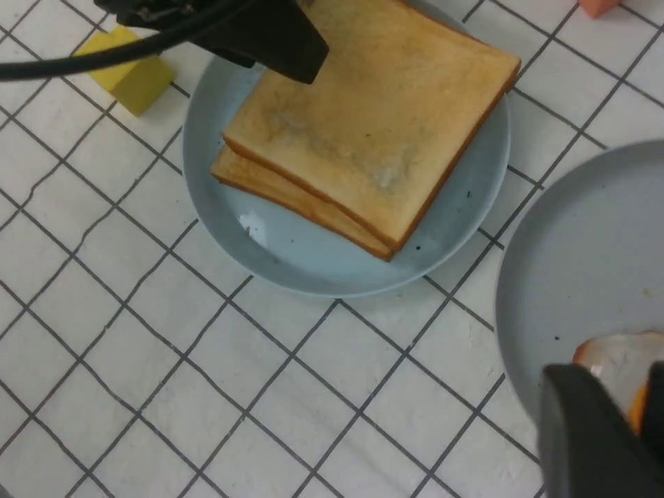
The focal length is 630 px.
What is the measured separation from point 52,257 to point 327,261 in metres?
0.169

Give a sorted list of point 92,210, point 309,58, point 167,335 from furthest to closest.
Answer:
point 92,210 → point 167,335 → point 309,58

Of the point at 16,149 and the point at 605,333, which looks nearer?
the point at 605,333

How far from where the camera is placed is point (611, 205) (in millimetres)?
336

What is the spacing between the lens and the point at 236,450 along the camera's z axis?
34.2cm

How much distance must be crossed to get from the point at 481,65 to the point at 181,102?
188 mm

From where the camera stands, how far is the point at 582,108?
35.5 centimetres

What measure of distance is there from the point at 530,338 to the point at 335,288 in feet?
0.352

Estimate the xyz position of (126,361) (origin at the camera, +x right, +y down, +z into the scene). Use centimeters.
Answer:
(-11.7, 6.4, 36.5)

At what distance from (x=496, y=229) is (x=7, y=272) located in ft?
0.960

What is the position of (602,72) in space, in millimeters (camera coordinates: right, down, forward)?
(156, -102, 358)

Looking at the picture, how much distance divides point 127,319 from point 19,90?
0.575 feet

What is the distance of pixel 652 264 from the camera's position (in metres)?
0.326

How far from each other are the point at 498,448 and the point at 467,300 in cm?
7.9

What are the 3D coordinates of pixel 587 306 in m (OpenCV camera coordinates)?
(0.135, 0.031, 0.326)

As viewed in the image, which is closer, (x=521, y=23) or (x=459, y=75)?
(x=459, y=75)

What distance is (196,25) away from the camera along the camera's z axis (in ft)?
0.801

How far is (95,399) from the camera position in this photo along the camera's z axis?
362 millimetres

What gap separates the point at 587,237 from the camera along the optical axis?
335 millimetres

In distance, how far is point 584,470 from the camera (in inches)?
2.95

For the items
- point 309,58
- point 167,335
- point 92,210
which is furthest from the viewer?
point 92,210

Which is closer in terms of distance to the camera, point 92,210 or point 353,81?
point 353,81

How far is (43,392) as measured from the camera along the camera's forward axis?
36.9cm
